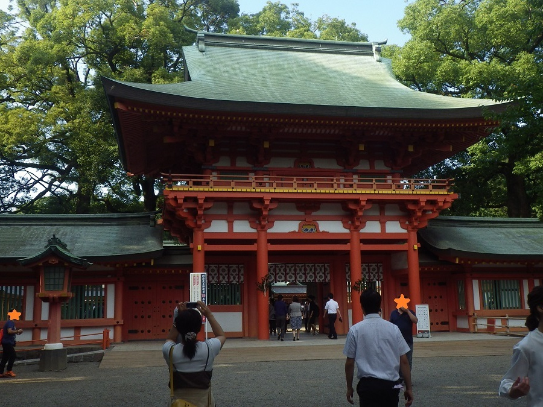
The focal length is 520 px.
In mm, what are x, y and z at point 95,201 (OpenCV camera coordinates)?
(-10500, -108, 30719)

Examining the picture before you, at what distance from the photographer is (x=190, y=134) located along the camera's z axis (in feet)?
56.1

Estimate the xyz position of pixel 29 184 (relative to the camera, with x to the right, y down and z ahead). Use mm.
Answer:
(-14040, -1087, 30000)

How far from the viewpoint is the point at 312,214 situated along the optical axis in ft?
58.5

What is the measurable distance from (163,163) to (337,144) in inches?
285

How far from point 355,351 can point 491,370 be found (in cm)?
770

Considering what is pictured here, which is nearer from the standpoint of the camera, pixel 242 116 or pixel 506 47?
pixel 242 116

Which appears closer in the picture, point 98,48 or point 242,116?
point 242,116

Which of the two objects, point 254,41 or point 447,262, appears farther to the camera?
point 254,41

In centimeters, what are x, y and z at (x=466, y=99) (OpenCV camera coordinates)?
(720, -385, 1905)

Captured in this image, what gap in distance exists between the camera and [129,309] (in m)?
18.2

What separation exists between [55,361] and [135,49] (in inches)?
950

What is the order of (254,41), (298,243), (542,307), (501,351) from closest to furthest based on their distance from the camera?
(542,307), (501,351), (298,243), (254,41)

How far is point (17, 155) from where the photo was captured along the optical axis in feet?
94.3

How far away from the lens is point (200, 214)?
16453 mm

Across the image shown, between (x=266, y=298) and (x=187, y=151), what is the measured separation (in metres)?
5.79

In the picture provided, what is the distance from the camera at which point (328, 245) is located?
57.5 feet

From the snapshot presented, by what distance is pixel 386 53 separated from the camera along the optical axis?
113 feet

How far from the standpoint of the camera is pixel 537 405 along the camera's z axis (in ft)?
11.3

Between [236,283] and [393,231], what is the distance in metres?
5.94

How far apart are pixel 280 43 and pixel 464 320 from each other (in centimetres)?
1437

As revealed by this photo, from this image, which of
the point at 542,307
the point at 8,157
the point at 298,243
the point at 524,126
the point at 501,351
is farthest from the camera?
the point at 8,157

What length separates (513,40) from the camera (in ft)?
92.5
